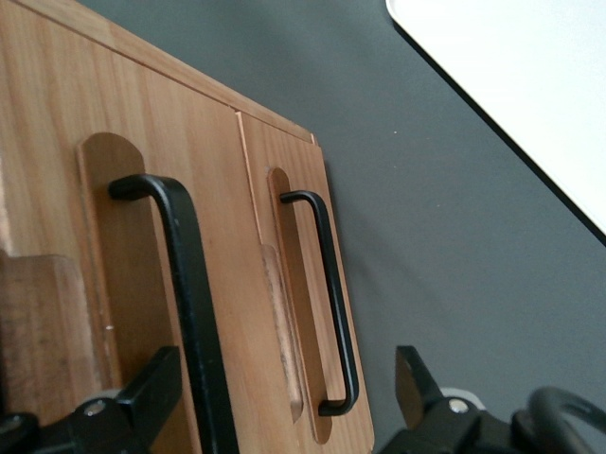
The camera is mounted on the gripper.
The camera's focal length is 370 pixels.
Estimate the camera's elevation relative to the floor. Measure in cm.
About 37.9cm
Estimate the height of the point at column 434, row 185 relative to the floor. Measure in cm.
About 0.0cm
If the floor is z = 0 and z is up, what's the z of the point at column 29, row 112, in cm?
About 30.2cm
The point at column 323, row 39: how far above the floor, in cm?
About 0.0cm
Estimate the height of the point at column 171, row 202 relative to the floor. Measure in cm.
About 27.7cm
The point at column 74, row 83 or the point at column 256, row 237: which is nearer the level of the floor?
The point at column 256, row 237
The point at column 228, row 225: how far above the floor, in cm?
About 20.0cm
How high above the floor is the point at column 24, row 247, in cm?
About 31.1cm
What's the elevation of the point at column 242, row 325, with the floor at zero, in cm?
About 20.6cm
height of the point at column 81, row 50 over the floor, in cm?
About 27.7cm
